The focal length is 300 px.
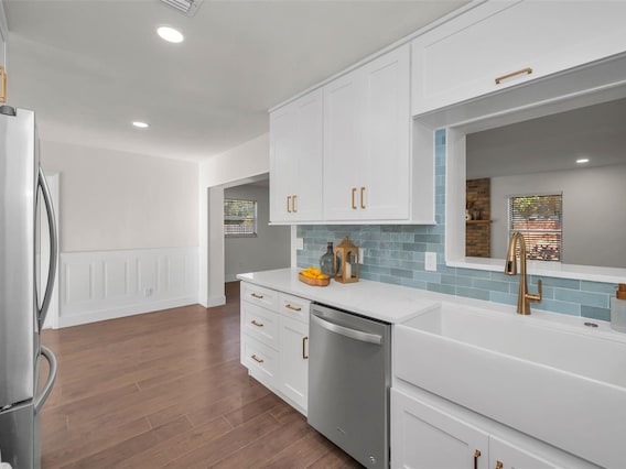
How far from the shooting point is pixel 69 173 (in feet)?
13.7

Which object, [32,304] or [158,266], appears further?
[158,266]

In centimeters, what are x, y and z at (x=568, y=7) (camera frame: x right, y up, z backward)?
(102, 91, -117)

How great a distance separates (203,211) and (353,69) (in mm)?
3822

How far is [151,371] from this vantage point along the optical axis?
288 centimetres

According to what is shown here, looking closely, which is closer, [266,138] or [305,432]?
[305,432]

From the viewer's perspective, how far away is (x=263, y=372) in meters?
2.43

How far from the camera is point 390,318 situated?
1438 mm

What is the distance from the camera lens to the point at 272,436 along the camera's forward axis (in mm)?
1961

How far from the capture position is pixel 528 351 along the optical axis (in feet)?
4.63

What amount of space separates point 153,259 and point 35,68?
3.11 m

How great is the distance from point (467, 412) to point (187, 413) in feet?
6.30

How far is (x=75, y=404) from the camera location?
238 centimetres

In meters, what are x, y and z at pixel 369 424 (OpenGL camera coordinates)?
(0.30, -0.98, -1.55)

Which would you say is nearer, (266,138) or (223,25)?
(223,25)

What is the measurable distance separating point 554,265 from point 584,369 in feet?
1.78

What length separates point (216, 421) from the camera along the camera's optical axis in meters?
2.13

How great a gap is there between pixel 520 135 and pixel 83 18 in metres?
3.91

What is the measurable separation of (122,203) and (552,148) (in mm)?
5957

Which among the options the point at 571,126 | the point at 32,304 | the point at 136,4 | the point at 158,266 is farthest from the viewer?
the point at 158,266

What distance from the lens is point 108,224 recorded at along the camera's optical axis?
449 cm

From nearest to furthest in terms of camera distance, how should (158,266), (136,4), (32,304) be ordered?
(32,304)
(136,4)
(158,266)

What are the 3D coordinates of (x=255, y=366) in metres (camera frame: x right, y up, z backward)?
(-0.48, -1.10, -2.56)
